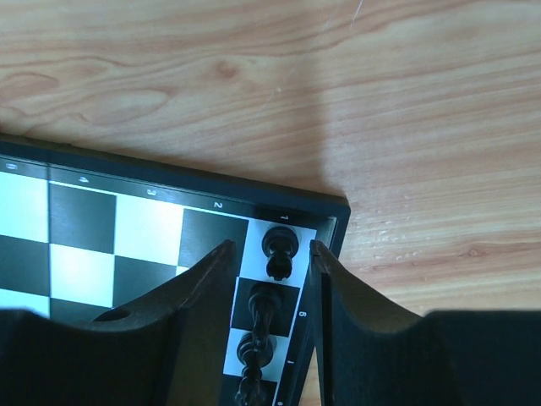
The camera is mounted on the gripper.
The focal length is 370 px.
Q: is the board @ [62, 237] left of the jaws
A: Yes.
Q: Guess how far the board is from the lens. Answer in a sentence.
A: The camera is separated from the board by 17.7 centimeters.
